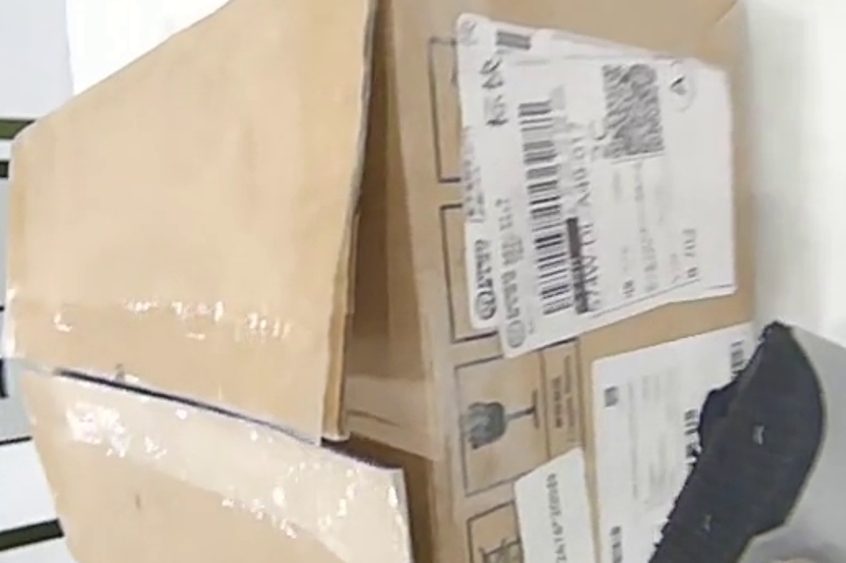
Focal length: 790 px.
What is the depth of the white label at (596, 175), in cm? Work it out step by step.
True size ≈ 7.6 cm
Endpoints: (592, 42), (602, 324)
Size in the image = √((602 - 592)² + (324 - 42)²) = 282 px
Distance = focal length × true size / size in the image = 790 × 7.6 / 282 = 21.3 cm
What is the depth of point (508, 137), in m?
0.191
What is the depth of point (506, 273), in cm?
19.2
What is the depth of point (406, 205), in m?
0.177
